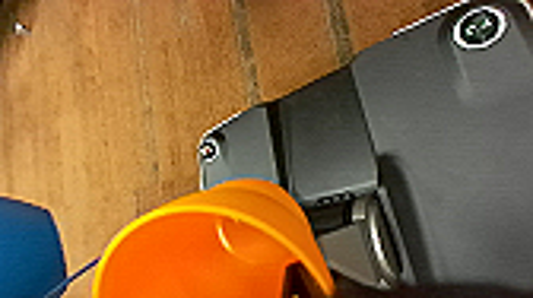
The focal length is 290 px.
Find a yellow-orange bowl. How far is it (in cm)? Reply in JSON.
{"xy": [210, 245], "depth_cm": 18.5}
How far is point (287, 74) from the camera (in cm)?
91.3
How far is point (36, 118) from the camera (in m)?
2.012
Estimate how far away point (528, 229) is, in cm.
34.5
